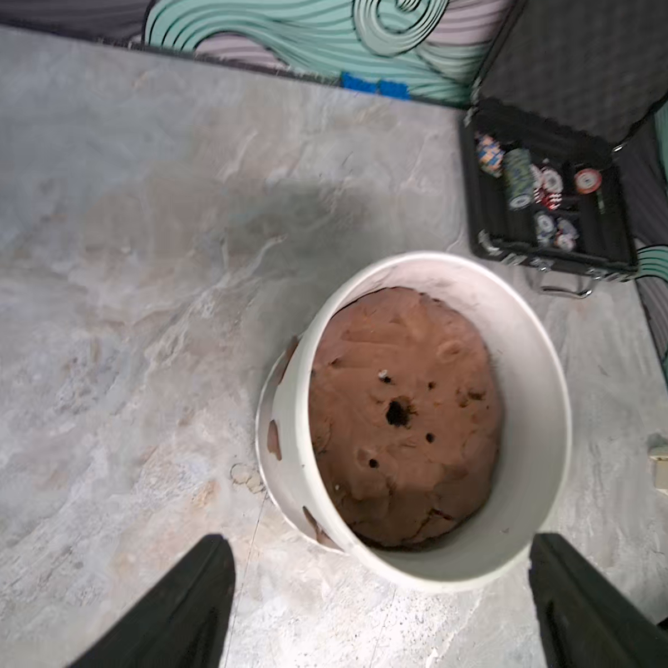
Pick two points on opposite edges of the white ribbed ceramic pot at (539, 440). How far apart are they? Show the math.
Physical size: about 19.9 cm
Edges: (353, 558), (493, 272)
Size in the image = sqrt((493 - 353)^2 + (558 - 272)^2) = 318 px
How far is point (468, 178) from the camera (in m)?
0.518
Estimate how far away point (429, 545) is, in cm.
27.1
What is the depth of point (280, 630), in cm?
31.9
